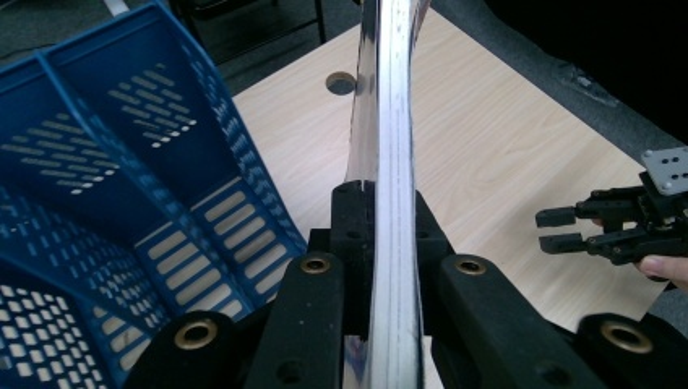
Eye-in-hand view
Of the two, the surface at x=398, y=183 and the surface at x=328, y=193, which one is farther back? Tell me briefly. The farther one is the surface at x=328, y=193.
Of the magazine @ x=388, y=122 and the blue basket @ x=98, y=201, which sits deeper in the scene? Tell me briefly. It would be the blue basket.
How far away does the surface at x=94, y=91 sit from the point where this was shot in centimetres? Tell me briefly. About 27.6 cm.
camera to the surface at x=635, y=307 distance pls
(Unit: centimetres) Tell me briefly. Looks like 43.6 cm.
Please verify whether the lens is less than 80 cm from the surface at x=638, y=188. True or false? True
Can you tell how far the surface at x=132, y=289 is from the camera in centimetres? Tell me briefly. The depth is 35.9 cm.
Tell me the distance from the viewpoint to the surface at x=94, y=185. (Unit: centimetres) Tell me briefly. Somewhere near 34.1 cm.
